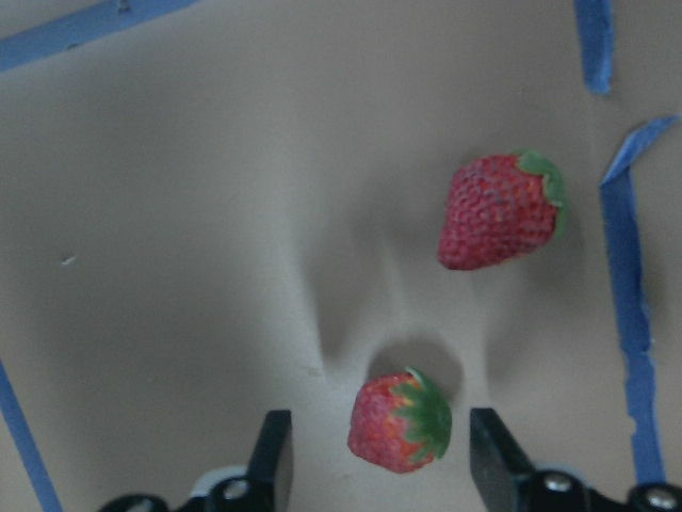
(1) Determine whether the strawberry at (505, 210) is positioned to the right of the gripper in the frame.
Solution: Yes
